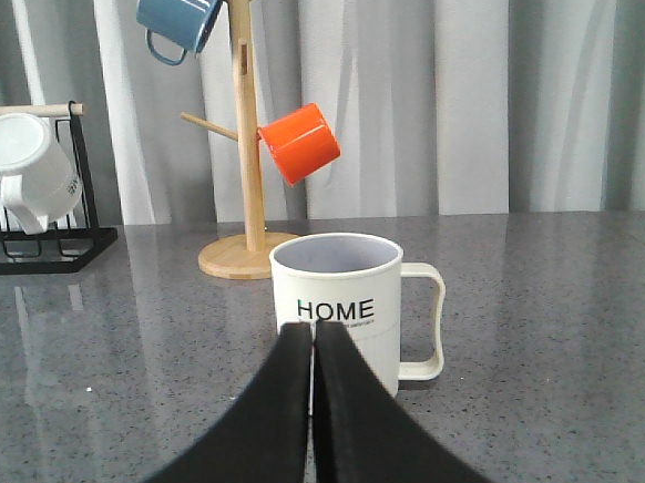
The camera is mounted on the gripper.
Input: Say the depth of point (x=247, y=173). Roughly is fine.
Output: 0.59 m
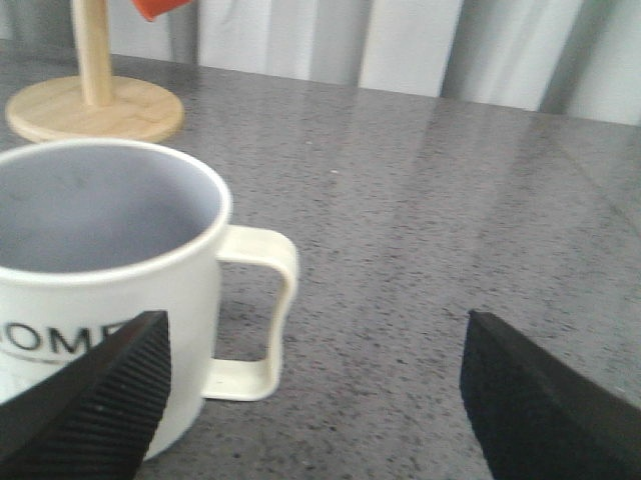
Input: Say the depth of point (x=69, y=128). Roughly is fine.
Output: 0.37 m
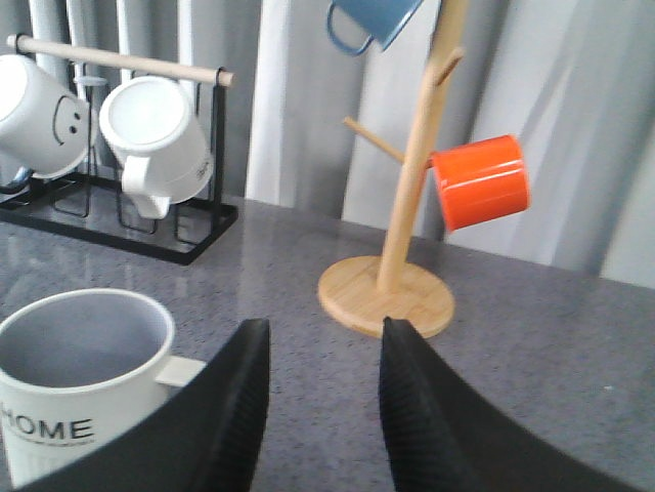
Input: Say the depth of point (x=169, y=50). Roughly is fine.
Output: 0.65 m
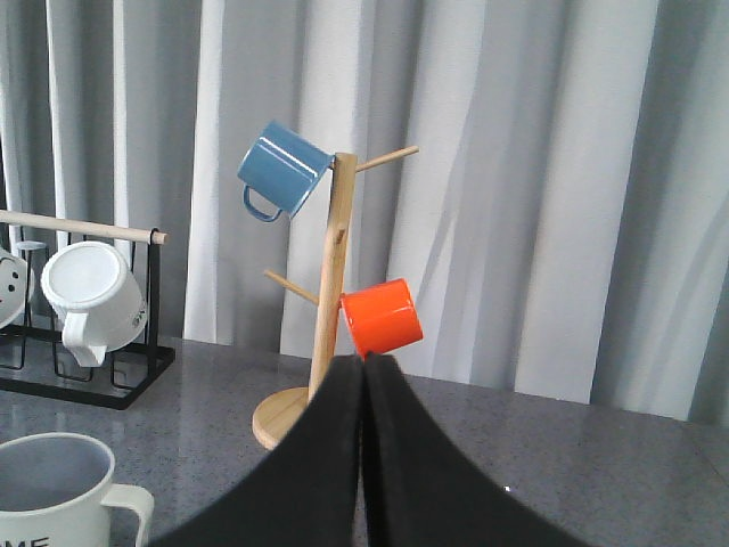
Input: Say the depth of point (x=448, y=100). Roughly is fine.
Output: 0.64 m
